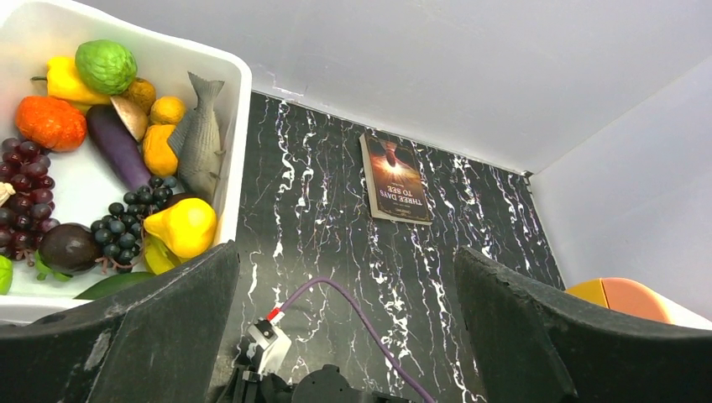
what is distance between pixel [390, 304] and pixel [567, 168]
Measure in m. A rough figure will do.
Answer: 0.71 m.
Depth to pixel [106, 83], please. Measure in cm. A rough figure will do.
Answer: 50 cm.
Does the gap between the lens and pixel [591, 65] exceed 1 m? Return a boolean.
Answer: False
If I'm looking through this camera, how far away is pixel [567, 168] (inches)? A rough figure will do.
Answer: 40 in.
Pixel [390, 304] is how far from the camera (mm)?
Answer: 637 mm.
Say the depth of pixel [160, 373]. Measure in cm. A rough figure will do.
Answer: 9 cm.
